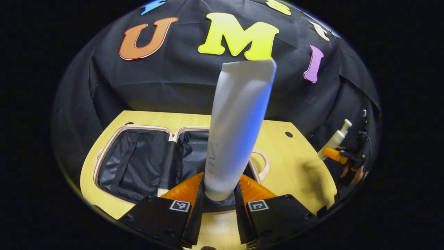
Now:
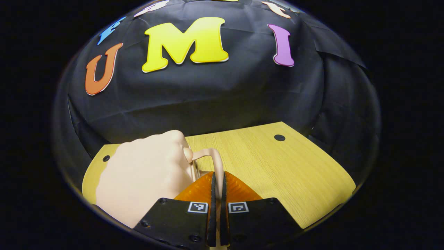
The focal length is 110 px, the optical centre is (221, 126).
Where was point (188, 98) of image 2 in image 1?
hidden
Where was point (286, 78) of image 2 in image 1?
[306, 90]
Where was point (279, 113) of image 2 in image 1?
[291, 115]
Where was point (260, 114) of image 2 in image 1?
[278, 112]
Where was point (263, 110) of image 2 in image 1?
[281, 110]
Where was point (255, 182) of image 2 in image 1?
[269, 161]
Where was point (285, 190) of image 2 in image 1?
[288, 172]
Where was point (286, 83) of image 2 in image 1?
[305, 94]
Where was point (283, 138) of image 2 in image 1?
[291, 135]
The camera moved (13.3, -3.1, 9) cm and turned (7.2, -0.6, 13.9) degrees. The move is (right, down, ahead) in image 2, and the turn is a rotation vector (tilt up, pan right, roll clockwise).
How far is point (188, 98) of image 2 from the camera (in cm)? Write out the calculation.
Match in image 1: hidden, so can't triangulate
Depth by eye: about 37.7 cm
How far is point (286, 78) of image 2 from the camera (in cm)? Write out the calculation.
Match in image 1: (306, 90)
Lens distortion: too large to triangulate
Depth by eye: about 41.9 cm
